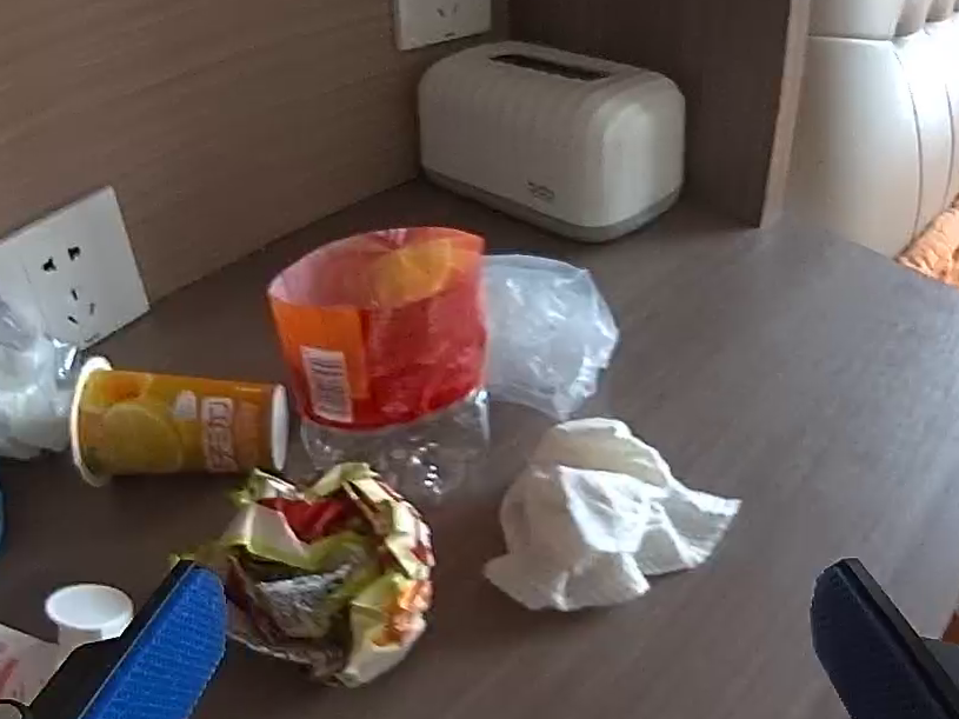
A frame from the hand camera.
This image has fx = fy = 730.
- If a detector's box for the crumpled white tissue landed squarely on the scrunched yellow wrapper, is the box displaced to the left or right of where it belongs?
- left
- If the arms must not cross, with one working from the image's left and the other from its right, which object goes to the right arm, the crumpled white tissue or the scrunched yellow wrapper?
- the crumpled white tissue
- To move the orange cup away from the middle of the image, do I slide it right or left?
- left
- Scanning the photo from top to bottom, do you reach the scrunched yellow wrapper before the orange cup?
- no
